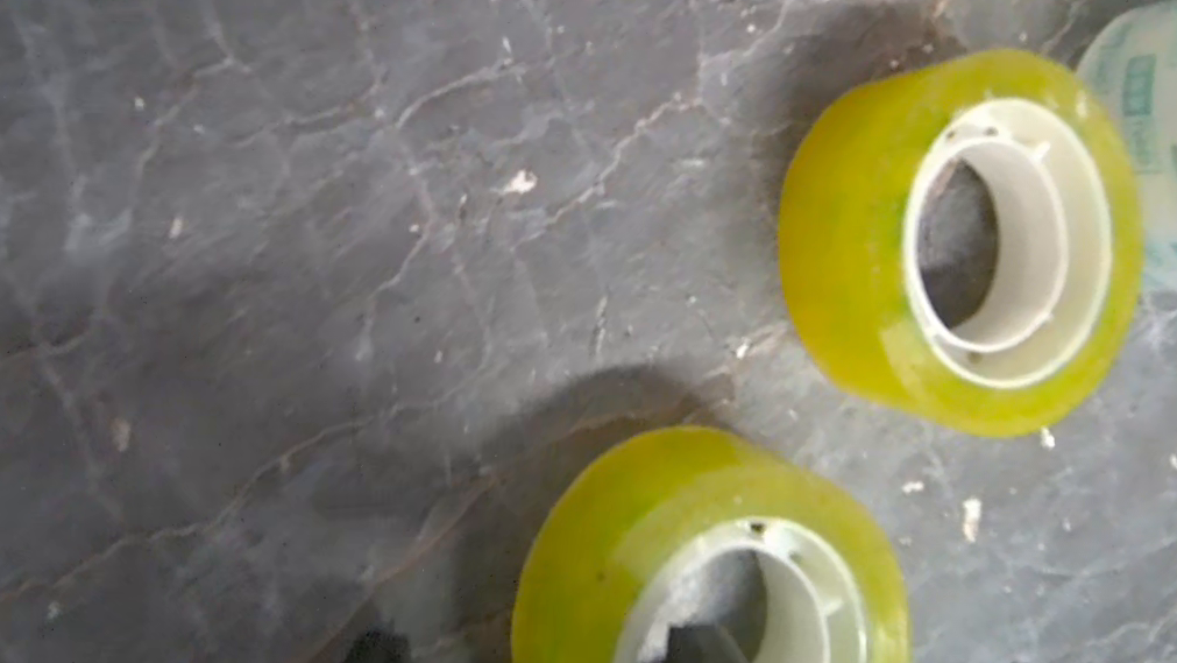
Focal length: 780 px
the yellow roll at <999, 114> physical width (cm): 5.0
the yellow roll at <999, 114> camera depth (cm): 10.6
